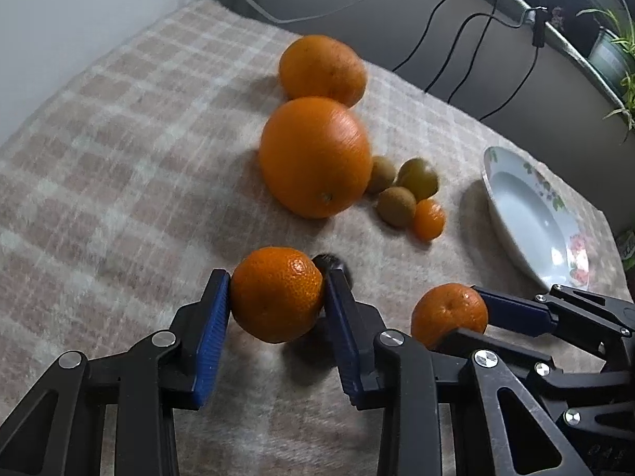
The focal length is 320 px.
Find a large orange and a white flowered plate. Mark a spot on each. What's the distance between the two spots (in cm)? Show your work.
Large orange: pixel (314, 152), depth: about 15.3 cm
White flowered plate: pixel (536, 229), depth: about 25.6 cm
Difference across the image: about 26.4 cm
Depth difference = 25.6 - 15.3 = 10.3 cm
Distance = sqrt(difference across the image^2 + depth difference^2) = sqrt(26.4^2 + 10.3^2) = 28.3 cm
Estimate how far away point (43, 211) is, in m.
0.140
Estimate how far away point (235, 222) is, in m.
0.173
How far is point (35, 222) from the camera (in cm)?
13.4
